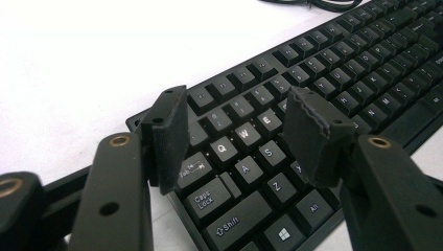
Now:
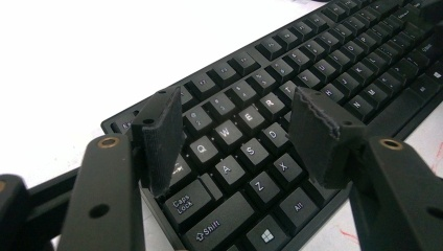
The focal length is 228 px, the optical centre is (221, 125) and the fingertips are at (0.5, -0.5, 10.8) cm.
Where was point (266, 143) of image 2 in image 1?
[283, 146]
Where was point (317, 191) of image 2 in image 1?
[332, 194]
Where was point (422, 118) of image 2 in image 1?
[435, 129]
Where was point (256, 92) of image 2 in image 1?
[274, 97]
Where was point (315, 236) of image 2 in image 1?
[329, 238]
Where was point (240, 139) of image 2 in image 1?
[259, 141]
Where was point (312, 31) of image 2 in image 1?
[328, 41]
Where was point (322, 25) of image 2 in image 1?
[337, 35]
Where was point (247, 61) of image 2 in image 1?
[265, 66]
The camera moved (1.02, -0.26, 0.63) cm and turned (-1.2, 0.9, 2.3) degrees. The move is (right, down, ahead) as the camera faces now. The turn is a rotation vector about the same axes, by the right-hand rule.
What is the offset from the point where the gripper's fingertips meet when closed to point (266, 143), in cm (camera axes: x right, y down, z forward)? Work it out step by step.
Same point in image 1: (283, 146)
Lens distortion: small
Corrected for the turn = (283, 146) rotated by (1.2, -0.9, -2.3) degrees = (280, 139)
Shift in x = 280 - 266 = 14 px
Pixels from centre = 280 - 221 = 59 px
Depth = (focal length * move right - pixels from centre * move ahead) / shift = (228 * 1.02 - 59 * 0.63) / 14 = (232.56 - 37.17) / 14 = 195.39 / 14 = 14.0 cm
Right of the camera = (x - centre x) * depth / focal length = (266 - 221) * 14.0 / 228 = 2.8 cm
Down from the camera = (y - centre y) * depth / focal length = (143 - 125) * 14.0 / 228 = 1.1 cm
From the fingertips = (right, down, depth) - fingertips = (2.8, 1.1, 14.0) - (0.5, -0.5, 10.8) = (2.3, 1.6, 3.2) cm
Would closing now pinch that exact spot? no
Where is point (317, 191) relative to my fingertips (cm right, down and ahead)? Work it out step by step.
Same point in image 1: (332, 194)
Lens distortion: small
Corrected for the turn = (332, 194) rotated by (1.2, -0.9, -2.3) degrees = (330, 184)
Shift in x = 330 - 317 = 13 px
Pixels from centre = 330 - 221 = 109 px
Depth = (focal length * move right - pixels from centre * move ahead) / shift = (228 * 1.02 - 109 * 0.63) / 13 = (232.56 - 68.67) / 13 = 163.89 / 13 = 12.6 cm
Right of the camera = (x - centre x) * depth / focal length = (317 - 221) * 12.6 / 228 = 5.3 cm
Down from the camera = (y - centre y) * depth / focal length = (191 - 125) * 12.6 / 228 = 3.6 cm
From the fingertips = (right, down, depth) - fingertips = (5.3, 3.6, 12.6) - (0.5, -0.5, 10.8) = (4.8, 4.1, 1.8) cm
Would closing now pinch that exact spot? no
